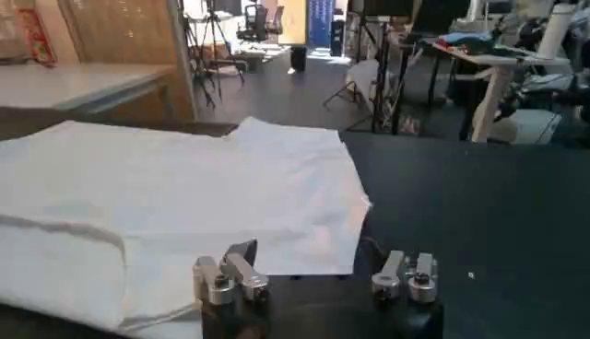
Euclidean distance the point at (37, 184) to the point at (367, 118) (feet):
9.6
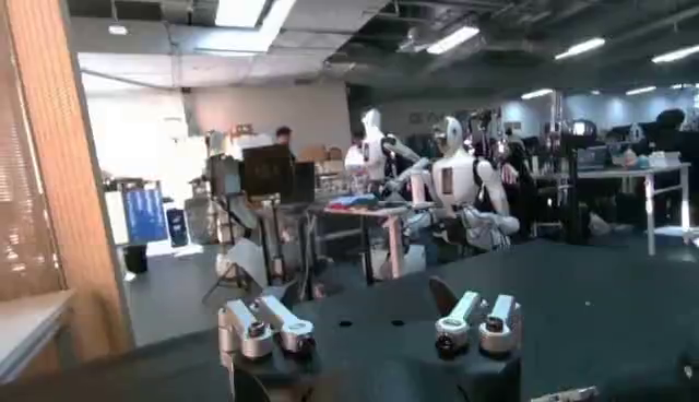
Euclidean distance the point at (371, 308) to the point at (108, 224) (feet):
2.6
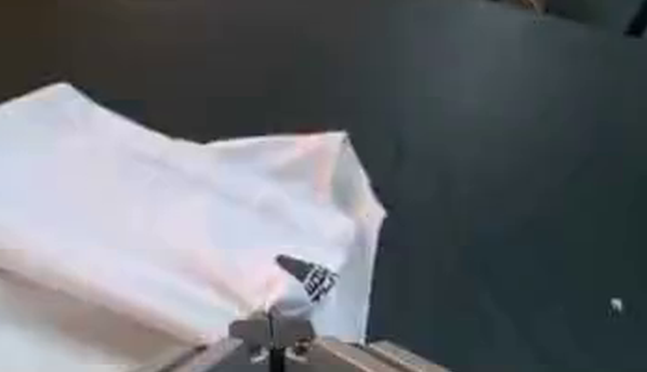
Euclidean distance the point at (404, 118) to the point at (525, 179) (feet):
0.3
